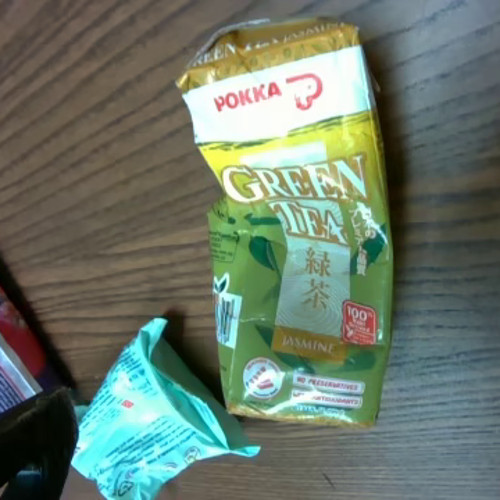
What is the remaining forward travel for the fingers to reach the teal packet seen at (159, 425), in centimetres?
Around 8.4 centimetres.

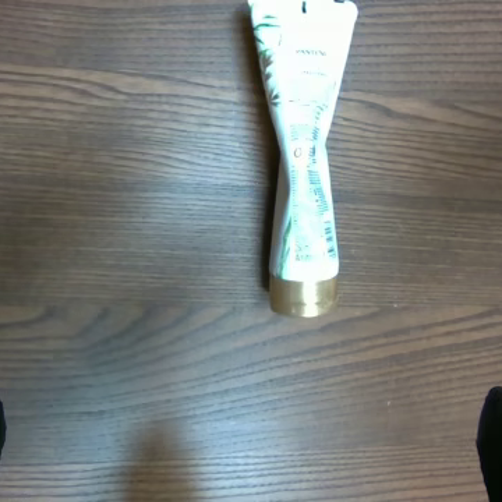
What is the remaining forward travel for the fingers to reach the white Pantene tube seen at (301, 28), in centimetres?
Around 24.5 centimetres.

